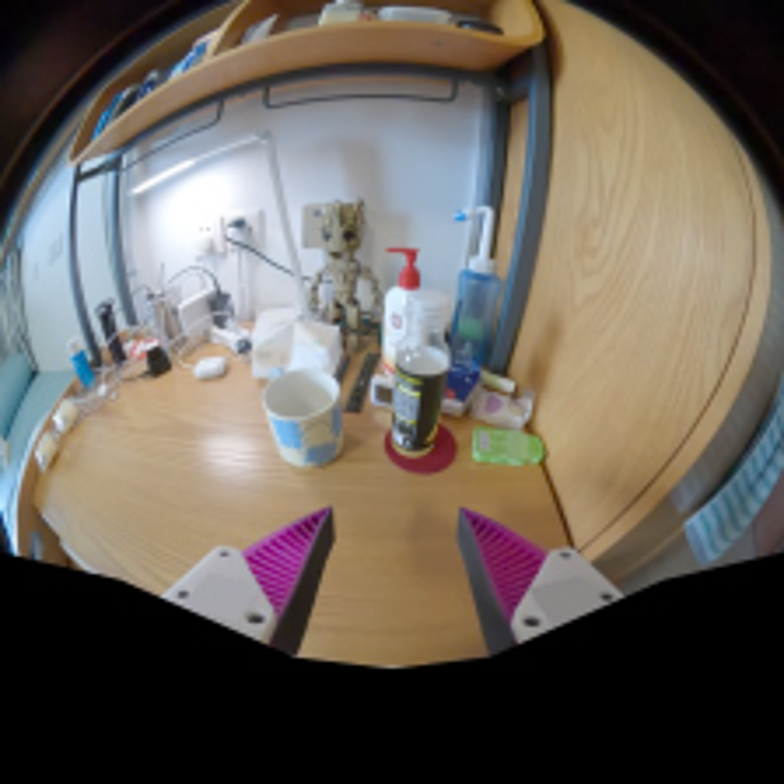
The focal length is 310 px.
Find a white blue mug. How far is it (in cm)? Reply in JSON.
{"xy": [302, 407], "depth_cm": 34.7}
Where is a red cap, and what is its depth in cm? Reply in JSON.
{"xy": [411, 274], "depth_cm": 35.9}
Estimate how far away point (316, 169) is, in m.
0.443
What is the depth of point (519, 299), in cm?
39.8
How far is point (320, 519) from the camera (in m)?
0.128
